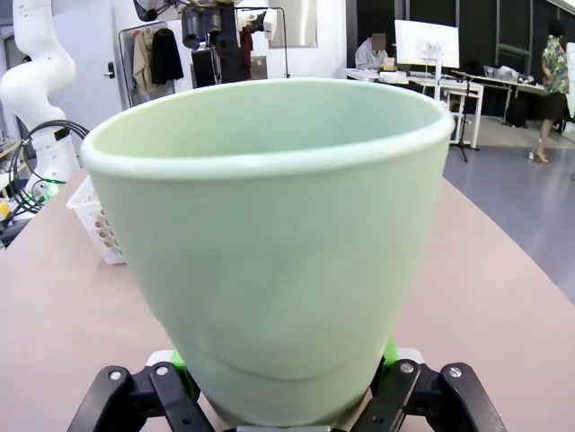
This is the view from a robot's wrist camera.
depth of the surface at (46, 265)
[centimetres] It's about 28 centimeters away.
depth of the surface at (39, 145)
[centimetres] It's about 62 centimeters away.
depth of the surface at (16, 160)
[centimetres] It's about 55 centimeters away.
depth of the surface at (314, 35)
[centimetres] It's about 342 centimeters away.
depth of the surface at (433, 61)
[centimetres] It's about 244 centimeters away.
depth of the surface at (391, 17)
[centimetres] It's about 330 centimeters away.
Estimate depth: the surface at (514, 216). [centimetres] Close to 188 centimeters.
Estimate the true distance between the surface at (433, 61) and the surface at (16, 160). [centimetres] I'd say 301 centimeters.
